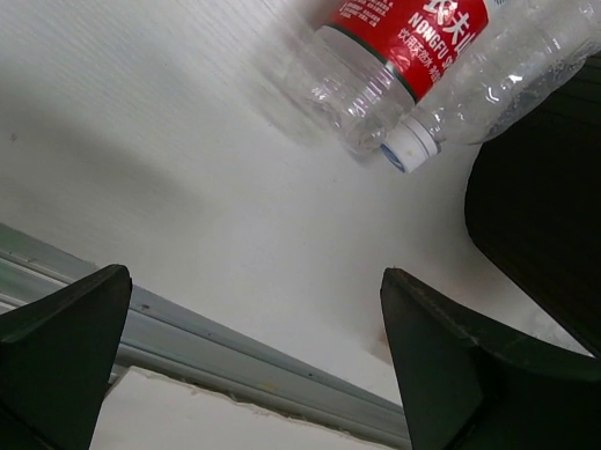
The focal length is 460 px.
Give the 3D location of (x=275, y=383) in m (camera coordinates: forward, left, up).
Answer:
(0.386, 0.022, -0.135)

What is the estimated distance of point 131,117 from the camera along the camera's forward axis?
230 millimetres

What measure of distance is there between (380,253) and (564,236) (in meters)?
0.12

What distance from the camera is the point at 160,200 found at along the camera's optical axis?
0.851 ft

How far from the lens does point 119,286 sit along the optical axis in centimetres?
13.9

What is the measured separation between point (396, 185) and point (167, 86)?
0.561 ft

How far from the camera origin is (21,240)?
240 millimetres

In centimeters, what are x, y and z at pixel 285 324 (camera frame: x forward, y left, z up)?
(35.2, 1.2, -7.7)

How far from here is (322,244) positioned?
32.6cm

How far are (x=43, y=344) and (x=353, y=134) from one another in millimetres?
169

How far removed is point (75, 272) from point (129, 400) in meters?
0.12

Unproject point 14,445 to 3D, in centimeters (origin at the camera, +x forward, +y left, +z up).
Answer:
(8.2, 5.4, -4.2)

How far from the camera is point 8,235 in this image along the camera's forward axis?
0.776ft

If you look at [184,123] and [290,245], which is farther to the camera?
[290,245]

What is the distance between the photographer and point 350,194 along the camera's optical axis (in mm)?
312

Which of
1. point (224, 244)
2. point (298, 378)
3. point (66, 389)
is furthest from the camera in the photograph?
point (298, 378)

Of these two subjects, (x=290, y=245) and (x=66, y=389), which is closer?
(x=66, y=389)

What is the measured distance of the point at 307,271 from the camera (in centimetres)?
33.3

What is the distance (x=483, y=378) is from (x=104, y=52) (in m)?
0.21

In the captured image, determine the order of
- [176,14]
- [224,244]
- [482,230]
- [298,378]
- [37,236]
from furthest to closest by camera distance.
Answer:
[298,378]
[482,230]
[224,244]
[37,236]
[176,14]

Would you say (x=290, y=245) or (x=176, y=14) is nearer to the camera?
(x=176, y=14)

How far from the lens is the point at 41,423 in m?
0.09

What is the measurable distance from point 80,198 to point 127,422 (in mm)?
190
